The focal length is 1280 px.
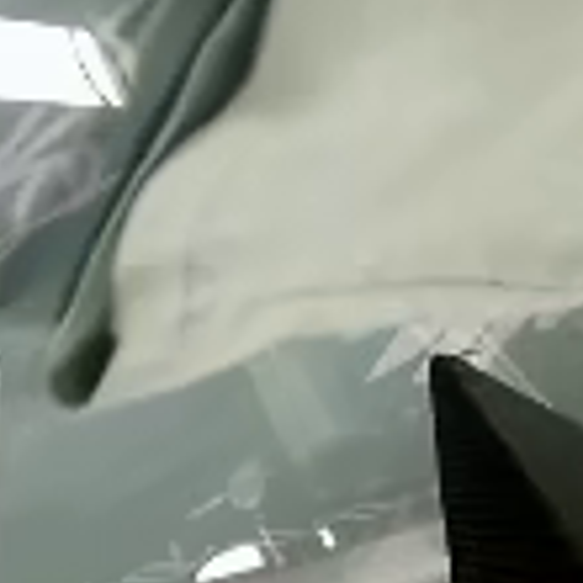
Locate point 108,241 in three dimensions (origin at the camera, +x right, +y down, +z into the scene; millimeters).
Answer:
(-26, -7, 180)

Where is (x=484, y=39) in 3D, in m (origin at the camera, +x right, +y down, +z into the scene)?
(0.030, -0.039, 0.197)

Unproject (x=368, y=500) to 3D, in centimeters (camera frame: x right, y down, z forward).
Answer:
(1.9, 5.3, 32.8)

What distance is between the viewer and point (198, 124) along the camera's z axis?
0.17 meters

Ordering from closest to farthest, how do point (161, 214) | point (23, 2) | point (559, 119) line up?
point (23, 2), point (161, 214), point (559, 119)

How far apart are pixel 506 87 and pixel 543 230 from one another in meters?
0.06

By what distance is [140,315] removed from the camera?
0.19 meters

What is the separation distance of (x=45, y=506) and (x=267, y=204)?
0.254ft

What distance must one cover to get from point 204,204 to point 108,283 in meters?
0.02

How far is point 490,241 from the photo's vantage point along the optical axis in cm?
25.2

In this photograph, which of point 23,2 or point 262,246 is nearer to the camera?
point 23,2

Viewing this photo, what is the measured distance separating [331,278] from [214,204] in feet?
0.14

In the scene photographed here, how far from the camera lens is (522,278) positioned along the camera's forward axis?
27.5 centimetres

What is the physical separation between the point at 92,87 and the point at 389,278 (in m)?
0.10

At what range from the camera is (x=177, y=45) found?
0.16 meters

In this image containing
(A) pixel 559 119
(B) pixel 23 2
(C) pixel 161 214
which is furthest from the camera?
(A) pixel 559 119

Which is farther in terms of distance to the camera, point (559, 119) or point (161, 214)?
point (559, 119)

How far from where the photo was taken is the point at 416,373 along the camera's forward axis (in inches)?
11.13

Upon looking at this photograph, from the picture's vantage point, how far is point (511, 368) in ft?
1.04

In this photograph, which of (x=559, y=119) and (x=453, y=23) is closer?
(x=453, y=23)

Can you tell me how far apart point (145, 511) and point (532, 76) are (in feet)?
0.38

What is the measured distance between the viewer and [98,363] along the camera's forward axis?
0.20 m

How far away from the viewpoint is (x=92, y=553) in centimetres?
26.1
